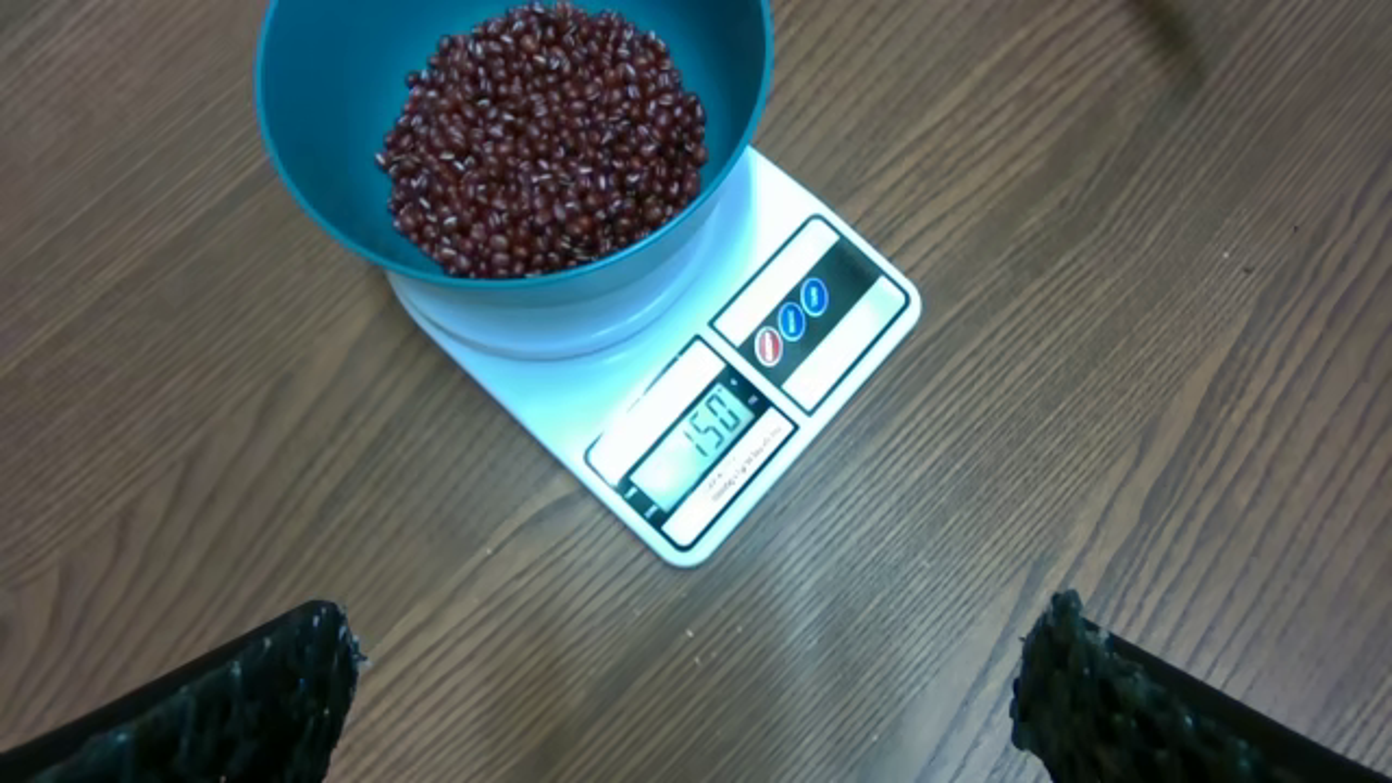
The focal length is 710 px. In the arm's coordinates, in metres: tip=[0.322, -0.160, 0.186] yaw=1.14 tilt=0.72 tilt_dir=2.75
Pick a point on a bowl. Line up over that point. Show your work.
Bowl: at (305, 151)
Spot straight below the gripper: (711, 606)
Error right in the picture ≈ -0.141 m
Error up in the picture ≈ 0.151 m
Picture right, in the arm's axes = (cos(yaw), sin(yaw)) = (cos(1.14), sin(1.14)) = (0.418, 0.909)
Picture up, in the arm's axes = (-sin(yaw), cos(yaw)) = (-0.909, 0.418)
Move = error right · picture right + error up · picture up = -0.141 · (0.418, 0.909) + 0.151 · (-0.909, 0.418) = (-0.196, -0.065) m
New position = tip + move = (0.322, -0.160) + (-0.196, -0.065) = (0.126, -0.225) m
Length of the move = √((-0.196)² + (-0.065)²) = 0.206 m
Already lined up (within 0.02 m)? 0.206 ≥ 0.02, so no
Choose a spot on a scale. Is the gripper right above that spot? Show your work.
Scale: at (847, 305)
Spot straight below the gripper: (711, 606)
Error right in the picture ≈ 0.055 m
Error up in the picture ≈ 0.120 m
Picture right, in the arm's axes = (cos(yaw), sin(yaw)) = (cos(1.14), sin(1.14)) = (0.418, 0.909)
Picture up, in the arm's axes = (-sin(yaw), cos(yaw)) = (-0.909, 0.418)
Move = error right · picture right + error up · picture up = 0.055 · (0.418, 0.909) + 0.120 · (-0.909, 0.418) = (-0.086, 0.100) m
New position = tip + move = (0.322, -0.160) + (-0.086, 0.100) = (0.236, -0.060) m
Length of the move = √((-0.086)² + 0.100²) = 0.132 m
Lined up (within 0.02 m)? 0.132 ≥ 0.02, so no
